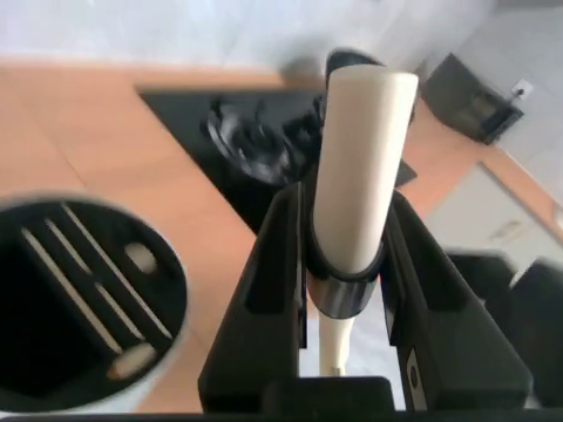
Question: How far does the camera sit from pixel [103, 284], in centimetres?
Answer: 23.2 cm

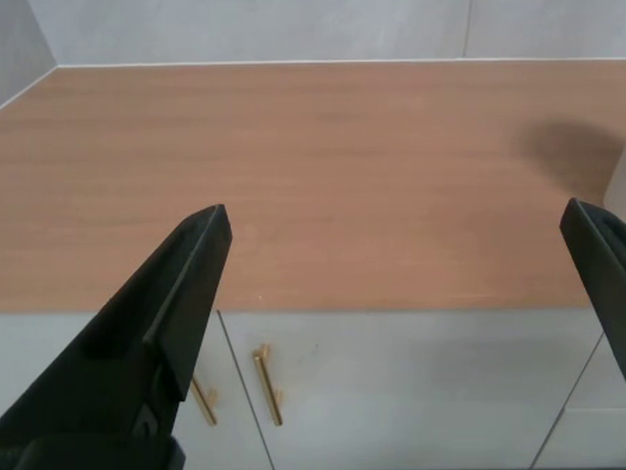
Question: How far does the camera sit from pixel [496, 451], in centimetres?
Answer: 64.1 cm

